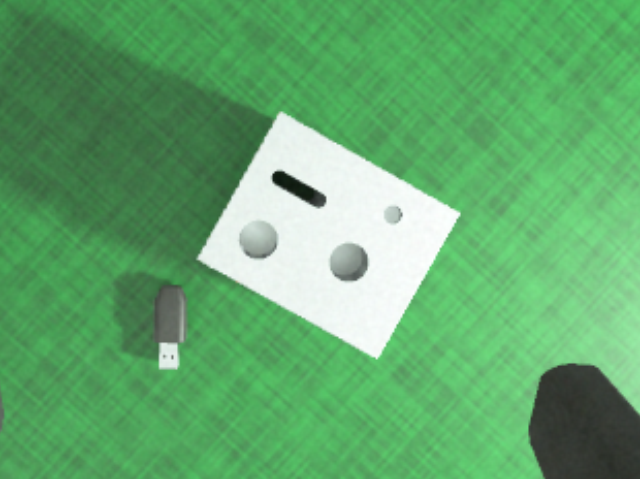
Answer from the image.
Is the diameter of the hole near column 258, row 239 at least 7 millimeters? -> yes
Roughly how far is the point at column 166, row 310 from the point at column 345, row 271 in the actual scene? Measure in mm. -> 83
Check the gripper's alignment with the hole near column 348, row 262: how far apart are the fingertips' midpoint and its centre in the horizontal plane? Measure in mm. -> 35
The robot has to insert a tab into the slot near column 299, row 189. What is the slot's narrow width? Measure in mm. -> 6
